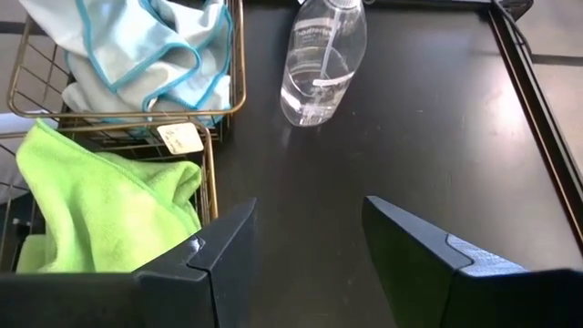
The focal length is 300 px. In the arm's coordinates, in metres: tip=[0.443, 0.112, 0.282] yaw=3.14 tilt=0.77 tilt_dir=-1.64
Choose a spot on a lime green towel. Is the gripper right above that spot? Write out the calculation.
Lime green towel: pixel (100, 210)
Going straight down, the gripper lands at: (282, 266)
Offset right in the picture ≈ -0.161 m
Offset up in the picture ≈ 0.034 m
Picture right, in the arm's axes = (cos(yaw), sin(yaw)) = (cos(3.14), sin(3.14)) = (-1.000, 0.002)
Picture up, in the arm's axes = (-sin(yaw), cos(yaw)) = (-0.002, -1.000)
Move = offset right * picture right + offset up * picture up = -0.161 * (-1.000, 0.002) + 0.034 * (-0.002, -1.000) = (0.161, -0.034) m
Goal = tip + move = (0.443, 0.112) + (0.161, -0.034) = (0.604, 0.078) m
Distance to move = sqrt(0.161^2 + (-0.034)^2) = 0.165 m
Lined up (within 0.02 m)? 0.165 >= 0.02, so no
